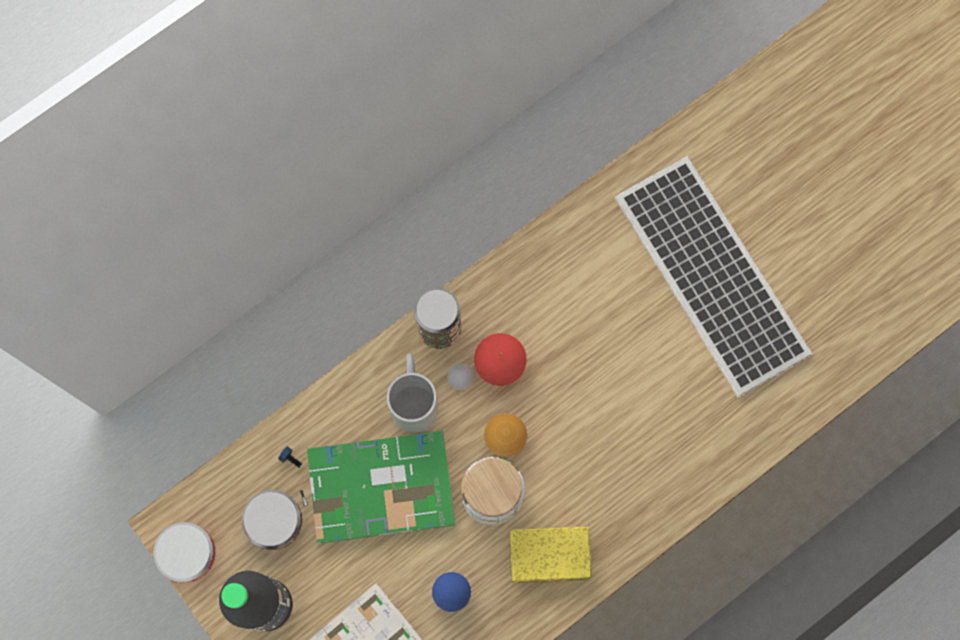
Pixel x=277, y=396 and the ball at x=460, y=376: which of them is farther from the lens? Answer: pixel x=277, y=396
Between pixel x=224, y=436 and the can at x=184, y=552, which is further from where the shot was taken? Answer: pixel x=224, y=436
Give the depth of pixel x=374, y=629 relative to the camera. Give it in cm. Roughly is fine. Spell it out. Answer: two hundred twenty centimetres
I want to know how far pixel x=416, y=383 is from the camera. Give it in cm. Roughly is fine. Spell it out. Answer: two hundred twenty-five centimetres
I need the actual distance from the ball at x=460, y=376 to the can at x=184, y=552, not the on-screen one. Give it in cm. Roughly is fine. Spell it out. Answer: forty-seven centimetres
